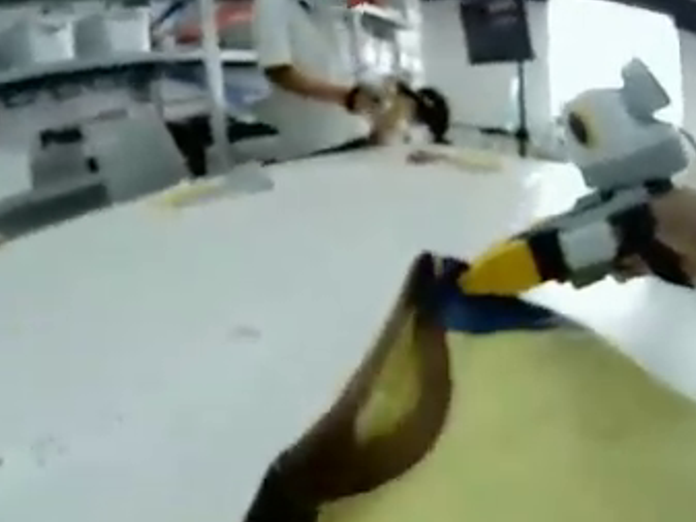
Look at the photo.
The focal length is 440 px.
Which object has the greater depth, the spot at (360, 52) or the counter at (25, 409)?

the spot at (360, 52)

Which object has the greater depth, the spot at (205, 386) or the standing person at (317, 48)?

the standing person at (317, 48)

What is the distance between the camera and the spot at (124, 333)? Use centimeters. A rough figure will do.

32 cm

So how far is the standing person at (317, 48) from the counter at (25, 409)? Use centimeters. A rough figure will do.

144 cm

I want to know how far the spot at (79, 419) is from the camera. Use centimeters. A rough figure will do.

22 cm

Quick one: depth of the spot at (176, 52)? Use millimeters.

1941 mm

